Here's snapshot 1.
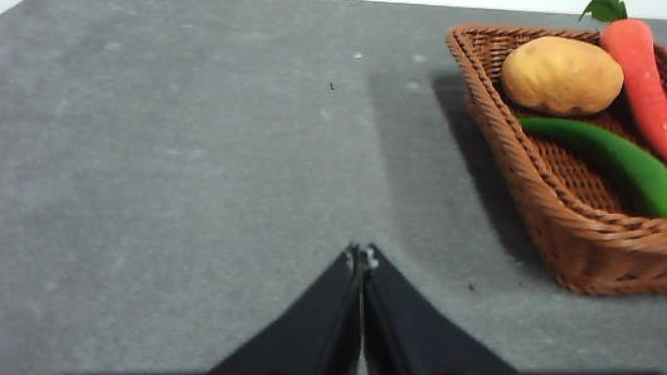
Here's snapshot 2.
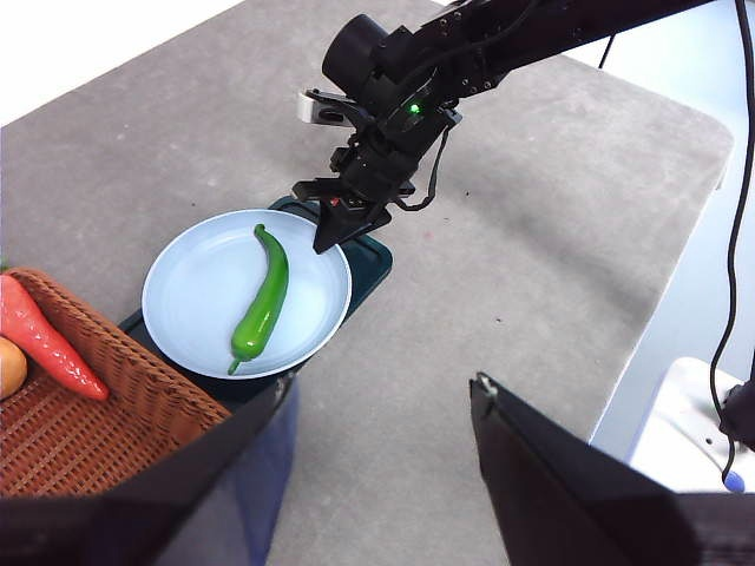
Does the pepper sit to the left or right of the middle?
left
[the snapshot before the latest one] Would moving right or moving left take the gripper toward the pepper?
right
